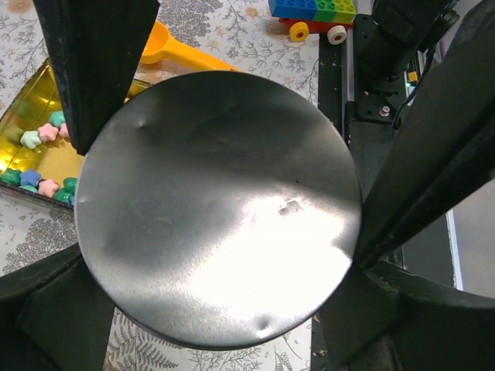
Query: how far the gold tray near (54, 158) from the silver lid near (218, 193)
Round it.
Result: 15 inches
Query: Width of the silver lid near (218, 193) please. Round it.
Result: 3 inches
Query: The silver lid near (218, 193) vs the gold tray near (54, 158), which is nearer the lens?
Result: the silver lid
